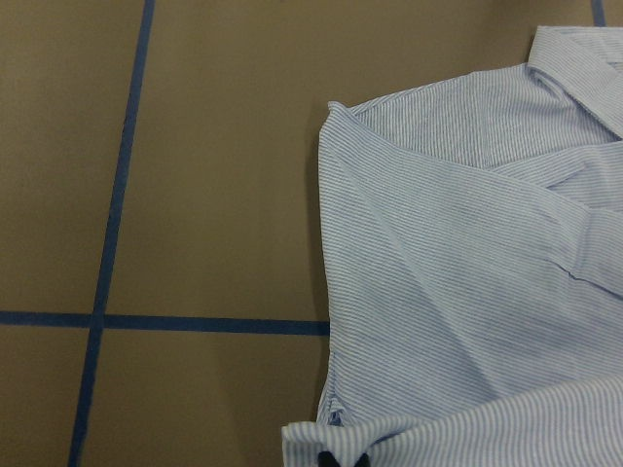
foreground pick, the spot at x=195, y=376 vs the spot at x=507, y=450: the spot at x=507, y=450
distance from camera to the spot at x=91, y=254: 14 inches
sensor-to-spot at x=601, y=59 distance: 15 inches
viewer distance to the spot at x=110, y=363: 13 inches
estimated 3D distance, the spot at x=195, y=376 to the spot at x=91, y=254: 5 inches
